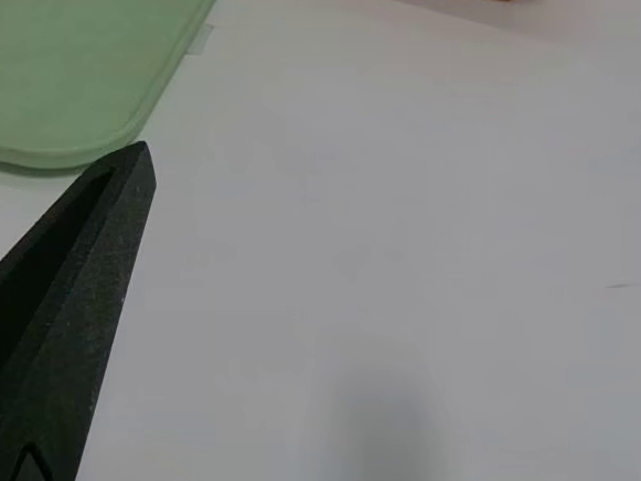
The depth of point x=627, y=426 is 23 centimeters.
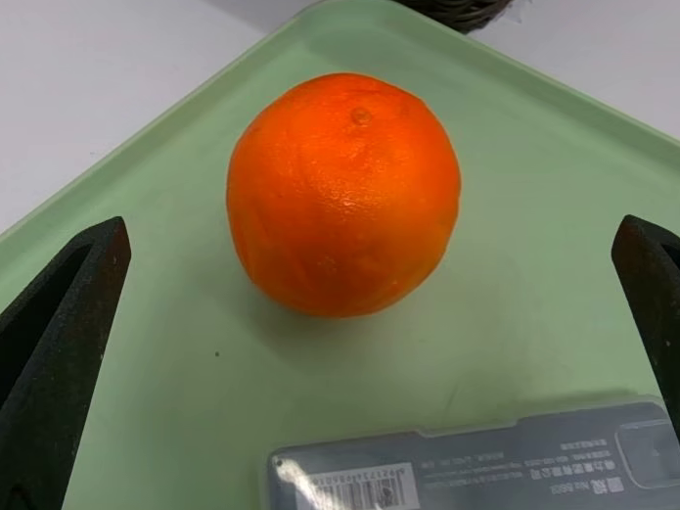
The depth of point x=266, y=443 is 20 centimeters.
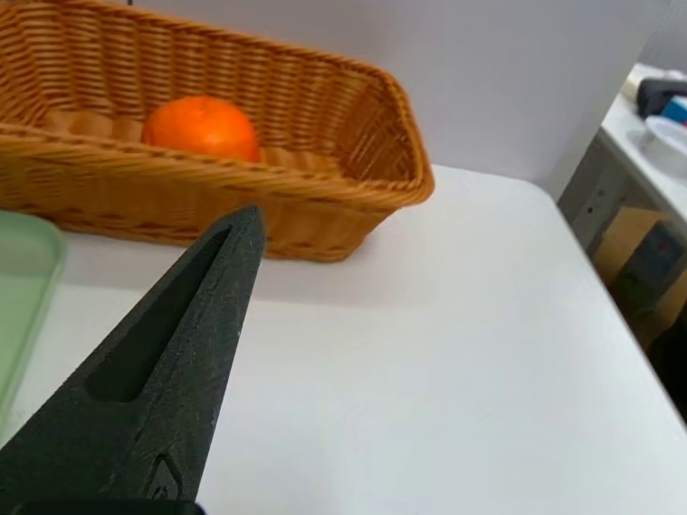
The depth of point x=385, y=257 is 45 centimeters.
